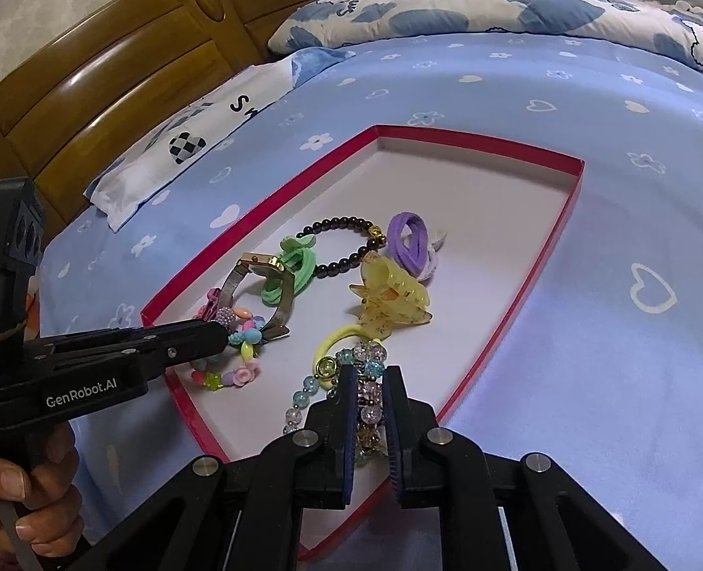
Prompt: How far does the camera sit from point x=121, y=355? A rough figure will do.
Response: ~11 centimetres

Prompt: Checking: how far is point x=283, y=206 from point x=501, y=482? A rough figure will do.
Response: ~26 centimetres

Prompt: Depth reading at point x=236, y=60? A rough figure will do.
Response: ~86 centimetres

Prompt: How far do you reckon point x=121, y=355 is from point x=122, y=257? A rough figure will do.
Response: ~36 centimetres

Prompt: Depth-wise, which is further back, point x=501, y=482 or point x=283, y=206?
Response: point x=283, y=206

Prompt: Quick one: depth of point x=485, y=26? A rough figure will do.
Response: ~58 centimetres

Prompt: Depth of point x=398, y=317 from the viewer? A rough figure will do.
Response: ~16 centimetres

